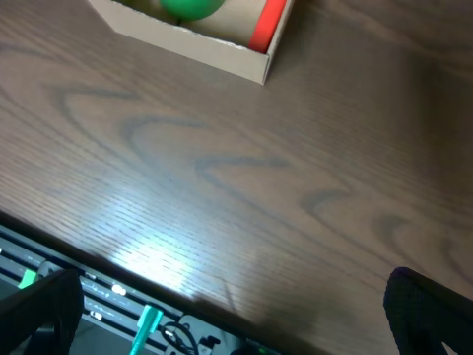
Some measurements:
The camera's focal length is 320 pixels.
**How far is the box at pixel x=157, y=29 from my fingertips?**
Approximately 0.294 meters.

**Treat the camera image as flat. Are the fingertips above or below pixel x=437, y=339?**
Above.

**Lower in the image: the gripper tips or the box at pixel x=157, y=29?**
The gripper tips.

